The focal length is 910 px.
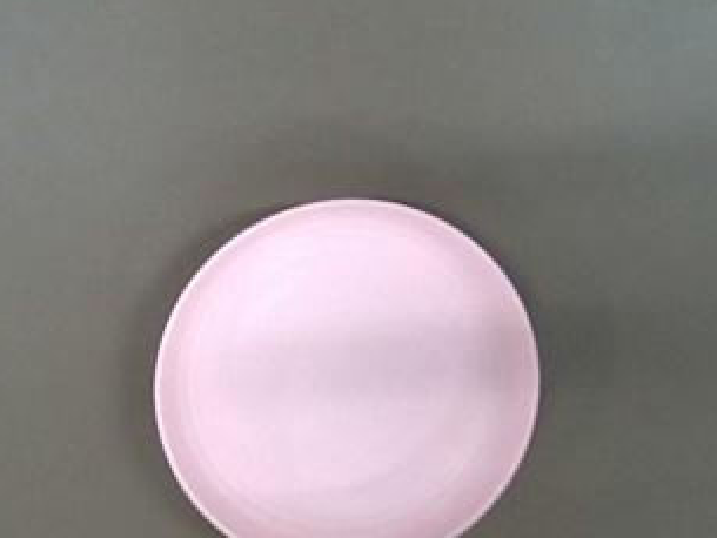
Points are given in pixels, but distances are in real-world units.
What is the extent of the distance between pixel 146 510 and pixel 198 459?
0.048m

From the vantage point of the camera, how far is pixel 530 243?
49.6 cm

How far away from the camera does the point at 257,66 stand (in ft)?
1.506

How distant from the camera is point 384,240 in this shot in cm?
47.8

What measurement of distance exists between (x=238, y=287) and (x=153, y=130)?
9.0cm

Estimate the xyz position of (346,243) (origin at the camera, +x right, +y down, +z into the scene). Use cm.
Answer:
(-0.7, -1.3, 47.5)

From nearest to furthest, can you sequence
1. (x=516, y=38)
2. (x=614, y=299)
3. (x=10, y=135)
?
(x=10, y=135)
(x=516, y=38)
(x=614, y=299)

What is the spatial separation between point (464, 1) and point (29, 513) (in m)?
0.353

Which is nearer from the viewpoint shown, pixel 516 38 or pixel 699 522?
pixel 516 38

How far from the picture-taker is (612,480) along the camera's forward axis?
0.526 meters

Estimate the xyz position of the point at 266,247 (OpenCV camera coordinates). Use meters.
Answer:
(-0.048, -0.010, 0.467)

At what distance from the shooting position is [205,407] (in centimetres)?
47.5

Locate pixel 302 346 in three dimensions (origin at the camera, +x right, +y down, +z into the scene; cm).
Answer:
(-3.1, 4.1, 48.3)

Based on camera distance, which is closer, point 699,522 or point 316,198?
point 316,198

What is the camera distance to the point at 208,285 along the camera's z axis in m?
0.459

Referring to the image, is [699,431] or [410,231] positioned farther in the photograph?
[699,431]

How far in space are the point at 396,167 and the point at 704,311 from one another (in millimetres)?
191

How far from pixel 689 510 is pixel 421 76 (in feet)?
0.964

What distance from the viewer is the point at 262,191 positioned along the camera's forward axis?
1.543 ft

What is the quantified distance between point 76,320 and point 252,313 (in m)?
0.092

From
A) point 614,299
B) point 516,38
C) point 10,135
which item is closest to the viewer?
point 10,135

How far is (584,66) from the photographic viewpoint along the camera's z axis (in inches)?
19.09

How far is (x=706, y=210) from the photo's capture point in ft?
1.665
